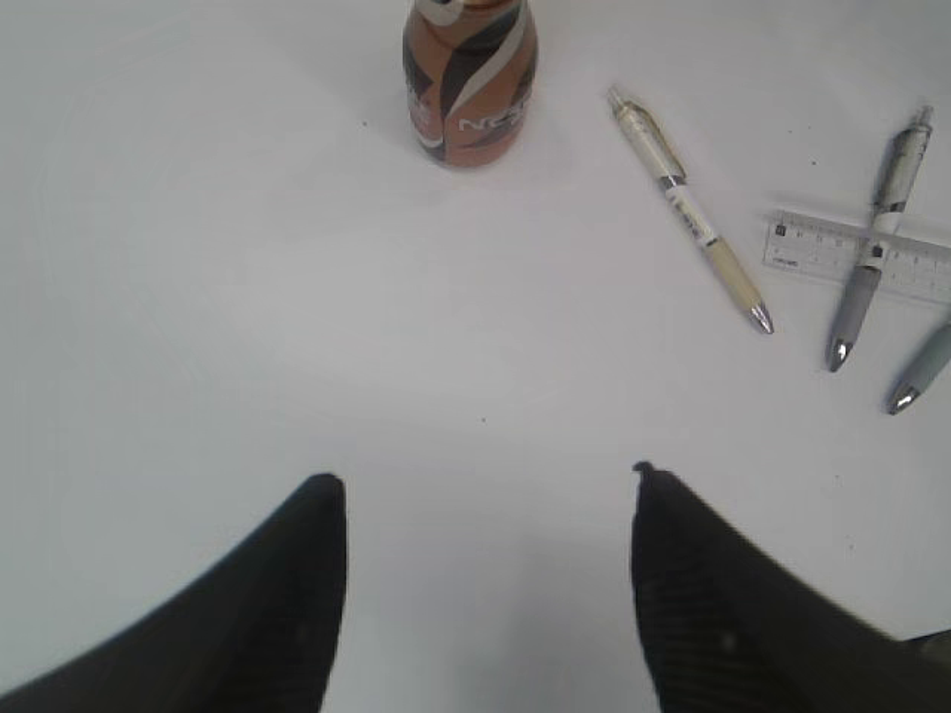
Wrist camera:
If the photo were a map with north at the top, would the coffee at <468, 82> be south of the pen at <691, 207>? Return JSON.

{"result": "no"}

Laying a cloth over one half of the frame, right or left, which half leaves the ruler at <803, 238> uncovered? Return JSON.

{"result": "left"}

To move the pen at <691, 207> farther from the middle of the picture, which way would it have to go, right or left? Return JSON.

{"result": "right"}

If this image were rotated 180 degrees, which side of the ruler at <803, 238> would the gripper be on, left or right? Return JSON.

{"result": "right"}

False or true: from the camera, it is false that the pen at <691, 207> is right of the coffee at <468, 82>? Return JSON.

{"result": "false"}

